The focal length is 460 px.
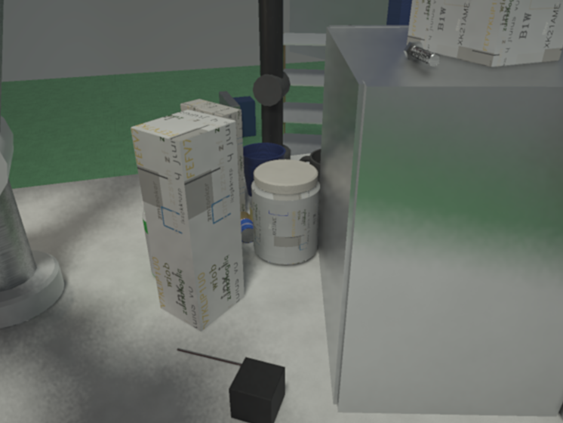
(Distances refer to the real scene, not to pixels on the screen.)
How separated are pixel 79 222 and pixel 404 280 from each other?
552mm

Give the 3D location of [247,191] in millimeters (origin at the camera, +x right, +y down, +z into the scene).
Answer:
(-58, -35, 791)

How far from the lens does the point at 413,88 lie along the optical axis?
0.271 metres

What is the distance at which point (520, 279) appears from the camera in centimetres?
33.5

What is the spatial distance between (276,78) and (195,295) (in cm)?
46.8

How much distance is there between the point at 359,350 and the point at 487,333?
0.100 meters

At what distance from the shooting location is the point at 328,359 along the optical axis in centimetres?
46.4

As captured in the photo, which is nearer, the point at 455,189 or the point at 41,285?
the point at 455,189

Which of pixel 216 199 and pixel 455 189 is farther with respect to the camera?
pixel 216 199

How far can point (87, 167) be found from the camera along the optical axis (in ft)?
8.091

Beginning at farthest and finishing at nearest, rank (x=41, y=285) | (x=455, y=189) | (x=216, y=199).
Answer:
1. (x=41, y=285)
2. (x=216, y=199)
3. (x=455, y=189)

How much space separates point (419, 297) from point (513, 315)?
0.076m

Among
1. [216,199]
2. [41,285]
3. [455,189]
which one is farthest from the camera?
[41,285]

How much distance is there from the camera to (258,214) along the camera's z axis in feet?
1.920

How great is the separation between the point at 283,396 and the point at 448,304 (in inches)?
6.88

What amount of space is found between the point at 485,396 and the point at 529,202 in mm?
188

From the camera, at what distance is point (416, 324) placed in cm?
35.8

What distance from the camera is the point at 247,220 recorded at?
2.175ft

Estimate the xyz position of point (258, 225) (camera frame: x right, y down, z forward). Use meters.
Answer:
(-0.030, 0.018, 0.593)

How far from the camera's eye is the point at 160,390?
0.429 m

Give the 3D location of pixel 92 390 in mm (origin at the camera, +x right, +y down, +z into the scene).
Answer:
(-179, 169, 429)

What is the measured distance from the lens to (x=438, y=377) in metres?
0.385
